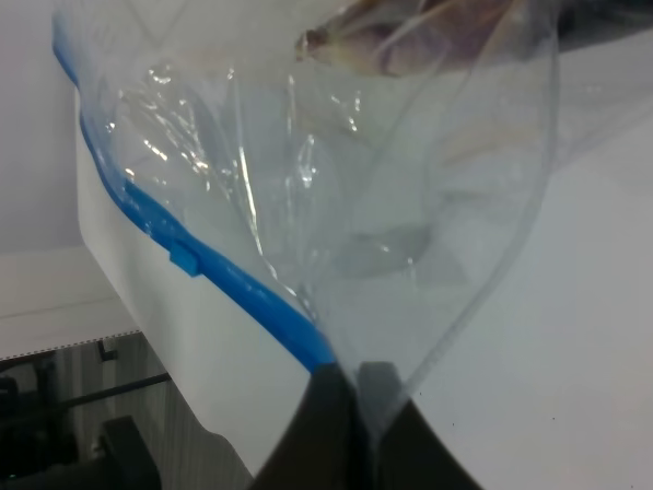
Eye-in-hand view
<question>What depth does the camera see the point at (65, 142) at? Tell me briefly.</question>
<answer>Seen from the camera, the point at (65, 142) lies at a depth of 76.4 centimeters.</answer>
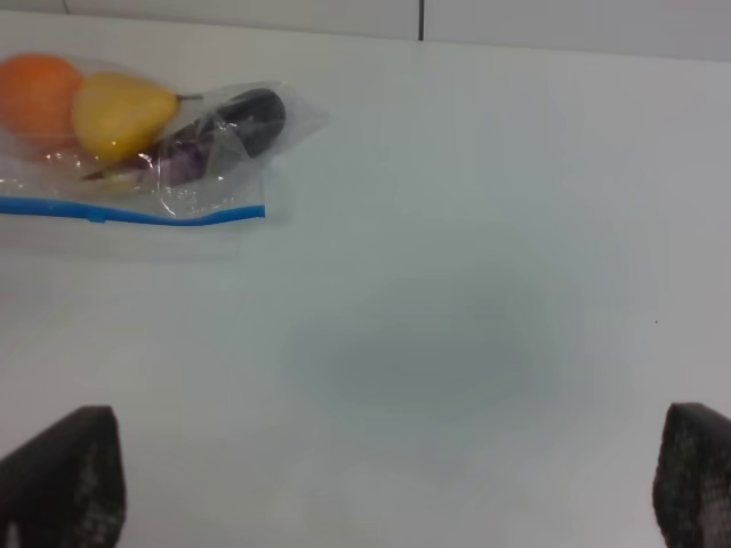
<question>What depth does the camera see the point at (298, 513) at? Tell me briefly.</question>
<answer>Seen from the camera, the point at (298, 513) lies at a depth of 35.9 centimeters.</answer>
